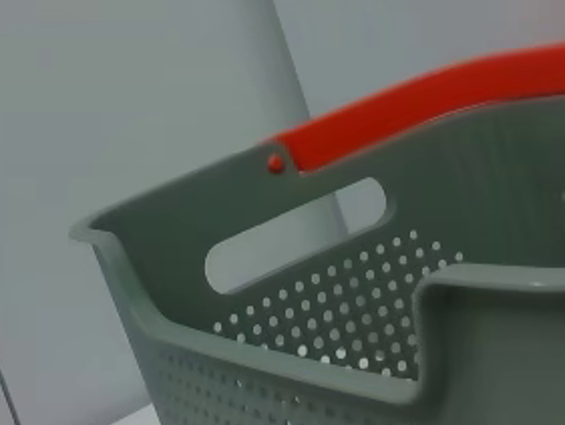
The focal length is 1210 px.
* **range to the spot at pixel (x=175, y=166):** 0.93 m
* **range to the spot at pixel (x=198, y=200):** 0.59 m
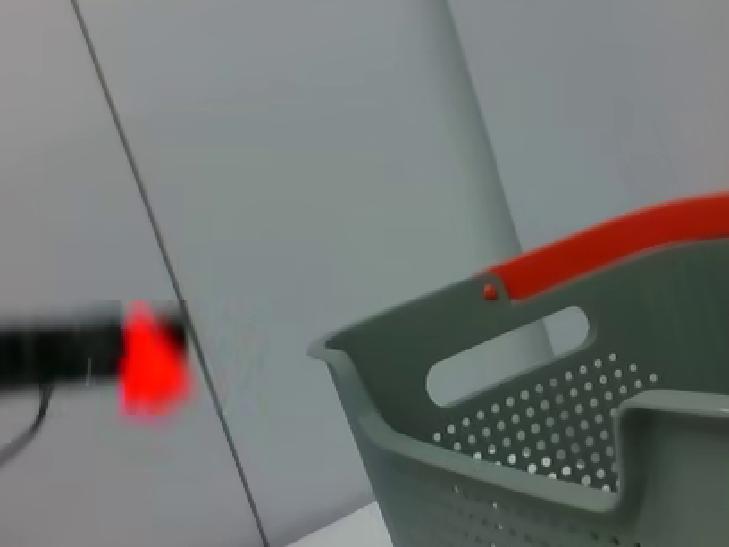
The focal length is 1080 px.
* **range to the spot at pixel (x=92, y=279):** 0.83 m
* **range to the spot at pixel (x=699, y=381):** 0.64 m
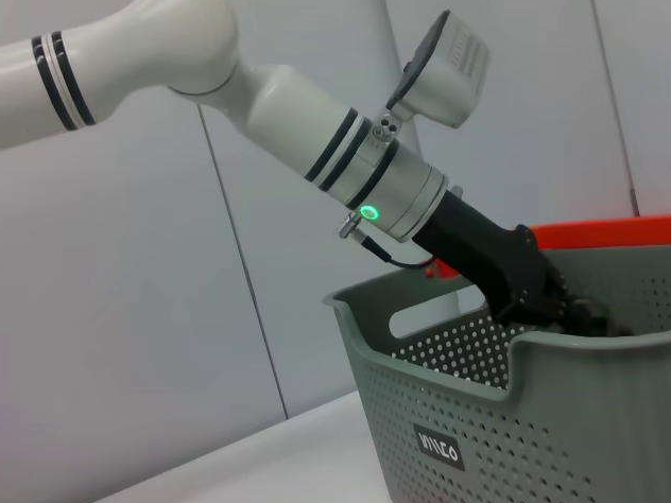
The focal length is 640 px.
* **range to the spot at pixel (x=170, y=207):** 0.84 m
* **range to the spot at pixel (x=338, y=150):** 0.48 m
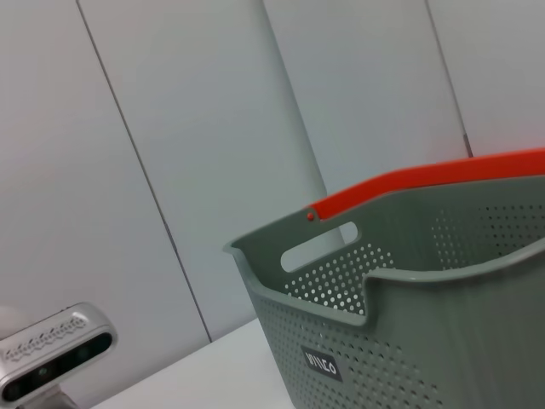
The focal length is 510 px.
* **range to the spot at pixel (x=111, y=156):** 0.82 m
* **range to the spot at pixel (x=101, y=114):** 0.81 m
